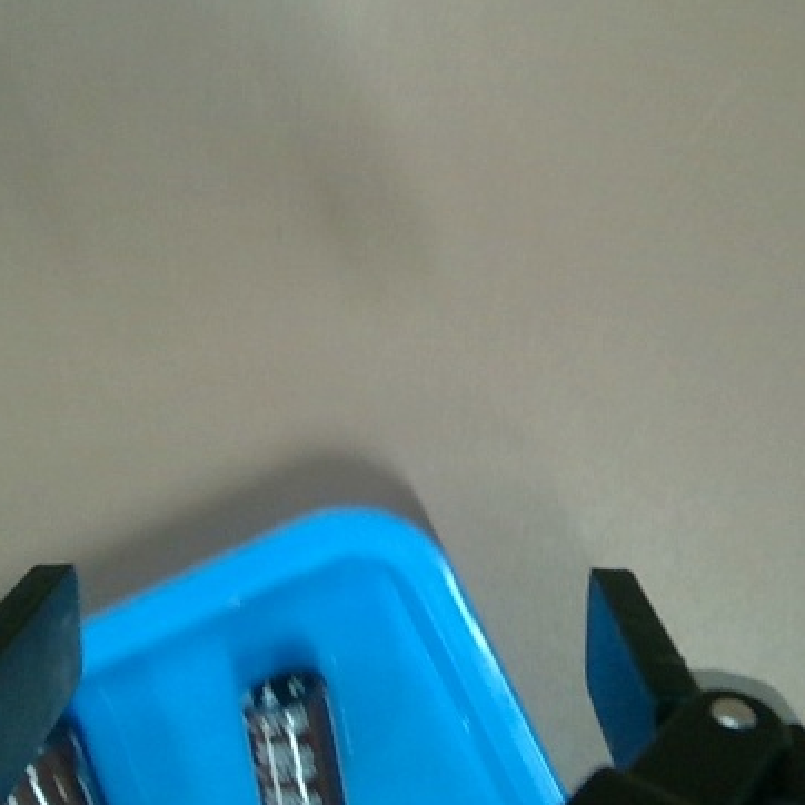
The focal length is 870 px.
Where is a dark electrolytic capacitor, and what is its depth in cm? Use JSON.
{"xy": [287, 714], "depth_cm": 27.3}
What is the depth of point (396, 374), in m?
0.30
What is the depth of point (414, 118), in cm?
29.6
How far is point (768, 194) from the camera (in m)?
0.30
